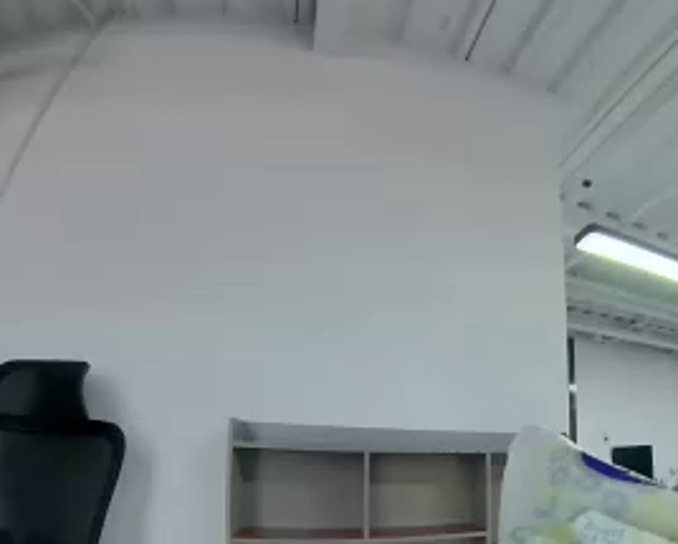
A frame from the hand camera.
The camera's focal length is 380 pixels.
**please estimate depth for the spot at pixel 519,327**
That's 1.087 meters.

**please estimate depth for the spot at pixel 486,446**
That's 0.859 meters.

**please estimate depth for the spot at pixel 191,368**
That's 1.017 meters.

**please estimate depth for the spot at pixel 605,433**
That's 2.968 meters.

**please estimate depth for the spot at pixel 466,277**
That's 1.154 meters.

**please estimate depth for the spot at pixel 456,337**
That's 1.066 meters.

